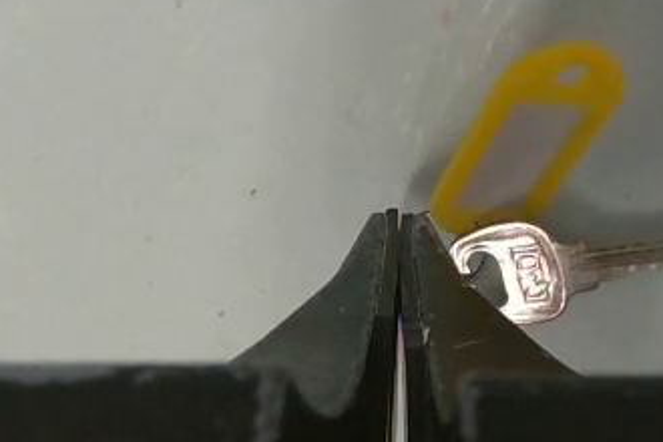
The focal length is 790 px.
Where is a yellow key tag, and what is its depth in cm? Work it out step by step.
Location: (543, 115)
Edges: (459, 231), (592, 45)
Size in the image = sqrt((592 - 459)^2 + (231 - 45)^2) = 229 px
Actual size: about 4.3 cm
Distance = focal length * actual size / size in the image = 790 * 4.3 / 229 = 14.8 cm
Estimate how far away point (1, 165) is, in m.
0.187
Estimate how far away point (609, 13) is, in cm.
13.0
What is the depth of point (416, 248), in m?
0.121
